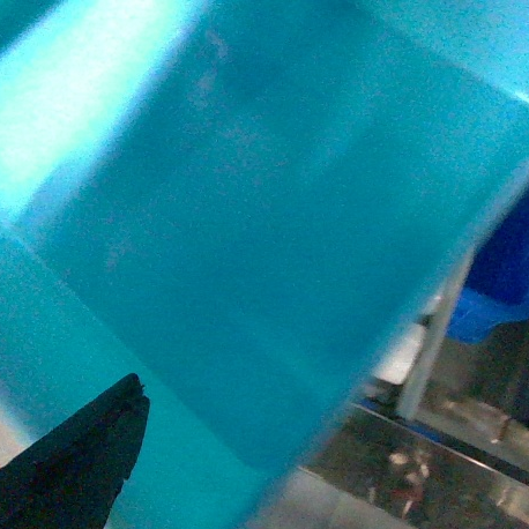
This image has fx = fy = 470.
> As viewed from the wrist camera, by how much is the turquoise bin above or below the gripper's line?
up 0.019m
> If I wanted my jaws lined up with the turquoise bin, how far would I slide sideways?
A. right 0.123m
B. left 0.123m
B.
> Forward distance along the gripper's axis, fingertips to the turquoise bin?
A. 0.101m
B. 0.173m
B.
